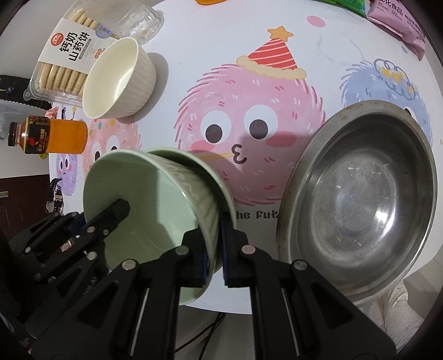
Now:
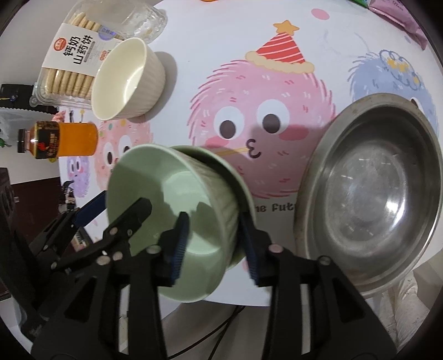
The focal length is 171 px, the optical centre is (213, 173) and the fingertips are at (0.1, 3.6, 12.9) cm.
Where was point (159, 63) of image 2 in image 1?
[151, 64]
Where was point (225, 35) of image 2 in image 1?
[219, 39]
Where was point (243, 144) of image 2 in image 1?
[228, 149]
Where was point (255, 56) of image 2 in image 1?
[246, 61]
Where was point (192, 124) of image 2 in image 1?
[179, 127]
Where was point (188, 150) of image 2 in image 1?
[170, 154]
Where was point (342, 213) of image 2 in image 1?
[329, 222]
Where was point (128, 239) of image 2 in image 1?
[104, 238]
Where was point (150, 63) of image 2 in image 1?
[142, 64]
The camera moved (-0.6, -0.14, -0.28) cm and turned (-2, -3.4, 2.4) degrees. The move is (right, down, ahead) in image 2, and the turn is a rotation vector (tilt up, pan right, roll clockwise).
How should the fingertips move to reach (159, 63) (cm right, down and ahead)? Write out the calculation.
In image 1: (151, 64)
Lens distortion: too large to triangulate
Depth ≈ 17.4 cm
Right of the camera ≈ -6.8 cm
Down from the camera ≈ -13.9 cm
Offset = (right, down, depth) - fingertips = (-6.8, -13.9, 17.4) - (0.1, 3.6, 12.9) = (-6.9, -17.5, 4.5) cm
Between the fingers? no
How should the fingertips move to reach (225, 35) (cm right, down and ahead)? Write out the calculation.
In image 1: (219, 39)
Lens distortion: too large to triangulate
Depth ≈ 16.1 cm
Right of the camera ≈ 1.5 cm
Down from the camera ≈ -17.2 cm
Offset = (right, down, depth) - fingertips = (1.5, -17.2, 16.1) - (0.1, 3.6, 12.9) = (1.4, -20.8, 3.2) cm
Between the fingers? no
